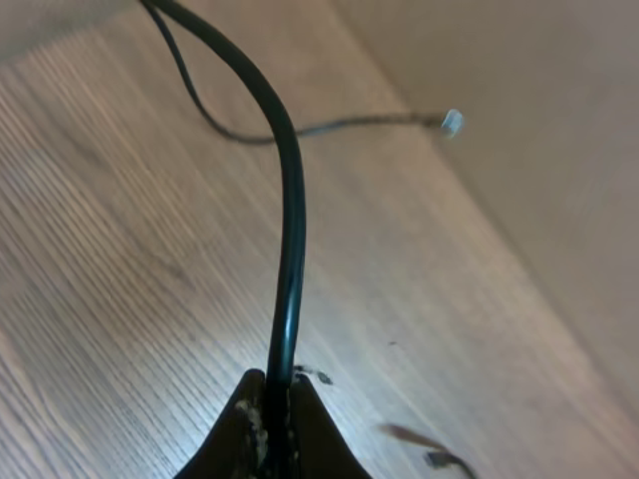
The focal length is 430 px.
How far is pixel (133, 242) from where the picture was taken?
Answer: 0.309 m.
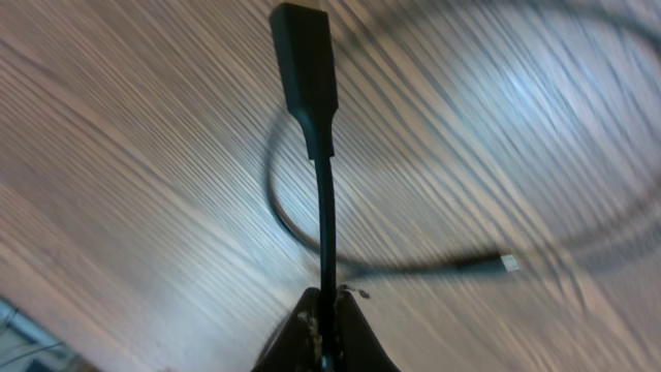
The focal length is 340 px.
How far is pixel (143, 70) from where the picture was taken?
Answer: 0.193 m.
